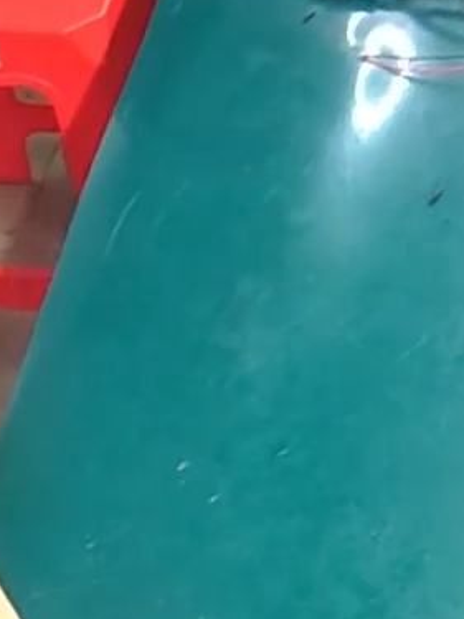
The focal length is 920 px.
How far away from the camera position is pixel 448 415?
317mm

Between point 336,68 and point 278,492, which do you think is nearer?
point 278,492

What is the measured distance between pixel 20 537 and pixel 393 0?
1.156 feet

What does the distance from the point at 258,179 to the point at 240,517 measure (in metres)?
0.155

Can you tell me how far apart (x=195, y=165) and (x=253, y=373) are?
0.111 meters

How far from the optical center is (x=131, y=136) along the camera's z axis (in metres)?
0.420

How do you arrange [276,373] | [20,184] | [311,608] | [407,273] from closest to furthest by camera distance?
1. [311,608]
2. [276,373]
3. [407,273]
4. [20,184]

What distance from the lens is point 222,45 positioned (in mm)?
455

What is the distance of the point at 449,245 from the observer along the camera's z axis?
37.7 cm

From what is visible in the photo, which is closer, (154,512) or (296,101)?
(154,512)

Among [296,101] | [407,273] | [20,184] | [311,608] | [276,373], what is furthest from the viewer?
[20,184]

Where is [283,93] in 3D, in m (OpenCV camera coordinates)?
(0.024, -0.098, 0.425)

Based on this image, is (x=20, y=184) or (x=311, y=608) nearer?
(x=311, y=608)

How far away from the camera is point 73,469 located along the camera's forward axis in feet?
0.997

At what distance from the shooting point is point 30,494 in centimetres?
29.7

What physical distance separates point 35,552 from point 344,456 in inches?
4.15

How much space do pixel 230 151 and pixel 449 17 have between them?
17.1 centimetres

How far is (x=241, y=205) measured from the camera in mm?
380

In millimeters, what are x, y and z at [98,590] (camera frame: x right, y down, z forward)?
(-41, 86, 278)

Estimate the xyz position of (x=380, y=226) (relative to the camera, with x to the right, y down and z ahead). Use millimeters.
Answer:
(61, -34, 380)

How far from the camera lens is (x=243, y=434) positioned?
1.026 feet

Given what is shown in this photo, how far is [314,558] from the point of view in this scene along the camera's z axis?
0.931 feet

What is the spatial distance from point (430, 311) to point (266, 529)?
11.3 cm
